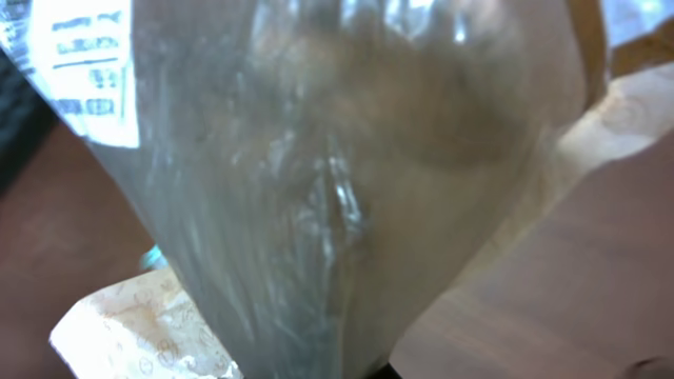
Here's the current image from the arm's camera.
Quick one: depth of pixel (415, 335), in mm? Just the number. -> 342
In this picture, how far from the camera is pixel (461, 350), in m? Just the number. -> 0.333
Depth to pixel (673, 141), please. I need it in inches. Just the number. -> 13.5
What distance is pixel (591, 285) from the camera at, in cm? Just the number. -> 32.8
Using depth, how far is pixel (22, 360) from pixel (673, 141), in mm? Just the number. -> 749
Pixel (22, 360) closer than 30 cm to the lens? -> Nope
